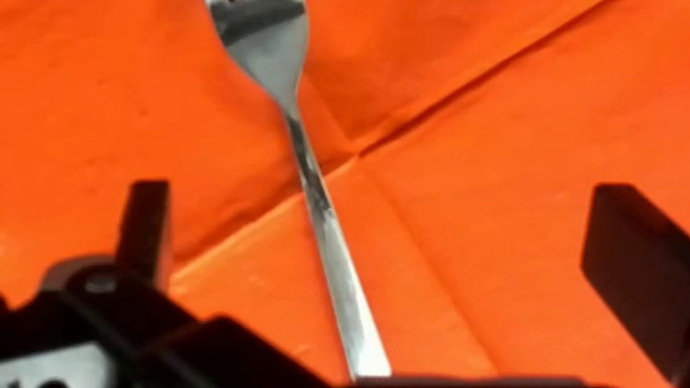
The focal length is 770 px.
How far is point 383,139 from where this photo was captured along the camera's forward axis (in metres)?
0.222

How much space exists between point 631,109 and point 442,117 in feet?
0.176

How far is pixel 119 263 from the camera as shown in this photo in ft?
0.397

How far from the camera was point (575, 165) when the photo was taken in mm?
231

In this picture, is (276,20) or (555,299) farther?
(555,299)

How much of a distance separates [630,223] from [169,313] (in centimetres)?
8.9

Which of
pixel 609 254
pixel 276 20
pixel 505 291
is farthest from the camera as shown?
pixel 505 291

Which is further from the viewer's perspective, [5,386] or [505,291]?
[505,291]

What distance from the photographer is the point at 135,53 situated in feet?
0.687

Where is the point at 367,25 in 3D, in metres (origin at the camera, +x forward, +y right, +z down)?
(0.215, 0.006, -0.047)

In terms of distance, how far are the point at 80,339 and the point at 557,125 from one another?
0.160 metres

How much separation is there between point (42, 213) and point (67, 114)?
1.20 inches

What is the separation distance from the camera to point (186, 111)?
0.705 feet

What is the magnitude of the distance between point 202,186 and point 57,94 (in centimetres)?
4.9

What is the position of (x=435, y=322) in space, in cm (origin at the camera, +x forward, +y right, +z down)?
(23.7, 2.6, 3.7)

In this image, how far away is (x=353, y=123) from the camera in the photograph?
22.0cm

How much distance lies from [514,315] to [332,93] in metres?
0.086

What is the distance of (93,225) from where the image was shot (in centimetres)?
21.8

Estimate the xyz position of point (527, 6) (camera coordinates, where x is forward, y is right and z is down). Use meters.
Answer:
(0.219, 0.050, -0.052)

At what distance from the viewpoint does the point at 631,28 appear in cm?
22.5

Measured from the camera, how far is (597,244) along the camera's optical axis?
0.166 metres

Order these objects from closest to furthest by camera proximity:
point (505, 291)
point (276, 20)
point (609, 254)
1. point (609, 254)
2. point (276, 20)
3. point (505, 291)

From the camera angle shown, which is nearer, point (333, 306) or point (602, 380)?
point (333, 306)
